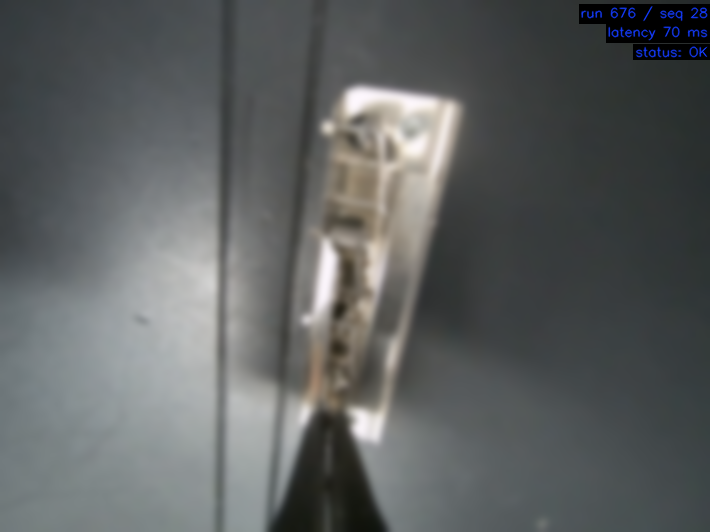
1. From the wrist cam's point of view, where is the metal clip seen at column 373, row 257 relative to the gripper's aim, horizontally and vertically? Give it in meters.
0.013 meters right, 0.049 meters up
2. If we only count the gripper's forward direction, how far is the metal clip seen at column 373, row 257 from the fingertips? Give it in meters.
0.015 meters
